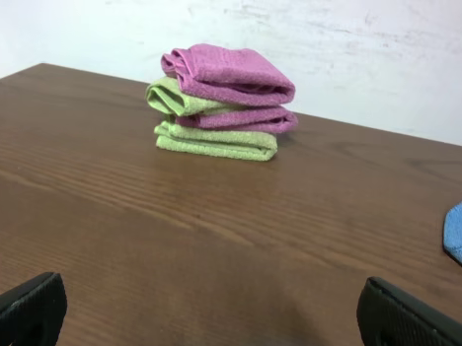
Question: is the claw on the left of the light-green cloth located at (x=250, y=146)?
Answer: Yep

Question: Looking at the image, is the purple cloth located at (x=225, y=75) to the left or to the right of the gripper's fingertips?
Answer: Right

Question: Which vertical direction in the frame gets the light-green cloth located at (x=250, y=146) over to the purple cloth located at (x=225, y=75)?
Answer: Up

